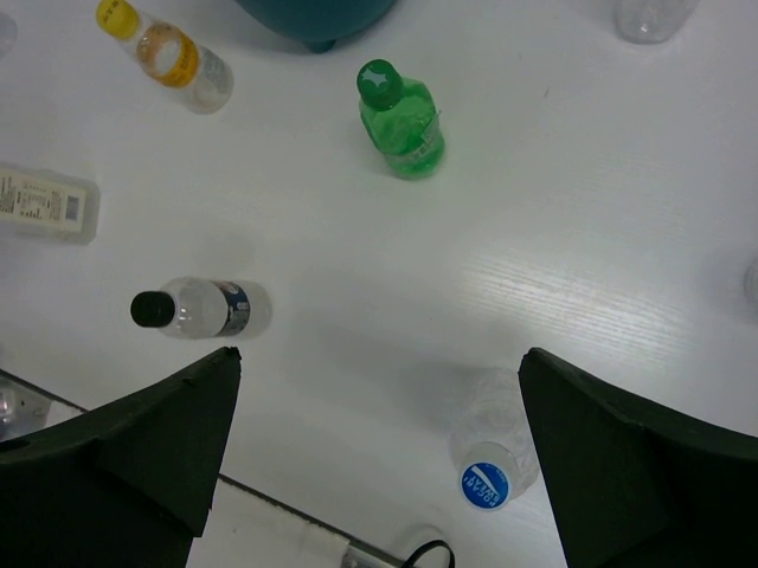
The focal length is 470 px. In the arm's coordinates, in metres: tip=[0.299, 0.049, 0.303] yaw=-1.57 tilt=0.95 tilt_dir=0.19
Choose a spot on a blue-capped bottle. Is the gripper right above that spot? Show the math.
Blue-capped bottle: pixel (490, 438)
Where the gripper would land: (468, 333)
Gap right in the image ≈ 0.028 m
Gap up in the image ≈ -0.057 m
Image right, in the arm's axes = (cos(yaw), sin(yaw)) = (cos(-1.57), sin(-1.57)) = (0.001, -1.000)
Image up, in the arm's axes = (-sin(yaw), cos(yaw)) = (1.000, 0.001)
Move = gap right × image right + gap up × image up = 0.028 × (0.001, -1.000) + (-0.057) × (1.000, 0.001) = (-0.057, -0.028) m
New position = tip + move = (0.299, 0.049) + (-0.057, -0.028) = (0.242, 0.021) m
Distance to move = √((-0.057)² + (-0.028)²) = 0.064 m
Lined up (within 0.02 m)? 0.064 ≥ 0.02, so no
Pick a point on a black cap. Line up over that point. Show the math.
Black cap: pixel (154, 308)
Where the gripper would land: (468, 333)
Gap right in the image ≈ -0.233 m
Gap up in the image ≈ 0.025 m
Image right, in the arm's axes = (cos(yaw), sin(yaw)) = (cos(-1.57), sin(-1.57)) = (0.001, -1.000)
Image up, in the arm's axes = (-sin(yaw), cos(yaw)) = (1.000, 0.001)
Move = gap right × image right + gap up × image up = -0.233 × (0.001, -1.000) + 0.025 × (1.000, 0.001) = (0.025, 0.233) m
New position = tip + move = (0.299, 0.049) + (0.025, 0.233) = (0.324, 0.282) m
Distance to move = √(0.025² + 0.233²) = 0.234 m
Lined up before moving (within 0.02 m)? 0.234 ≥ 0.02, so no
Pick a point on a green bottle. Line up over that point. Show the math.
Green bottle: pixel (398, 111)
Where the gripper would land: (468, 333)
Gap right in the image ≈ -0.038 m
Gap up in the image ≈ 0.172 m
Image right, in the arm's axes = (cos(yaw), sin(yaw)) = (cos(-1.57), sin(-1.57)) = (0.001, -1.000)
Image up, in the arm's axes = (-sin(yaw), cos(yaw)) = (1.000, 0.001)
Move = gap right × image right + gap up × image up = -0.038 × (0.001, -1.000) + 0.172 × (1.000, 0.001) = (0.172, 0.038) m
New position = tip + move = (0.299, 0.049) + (0.172, 0.038) = (0.471, 0.087) m
Distance to move = √(0.172² + 0.038²) = 0.176 m
Lined up before moving (within 0.02 m)? 0.176 ≥ 0.02, so no
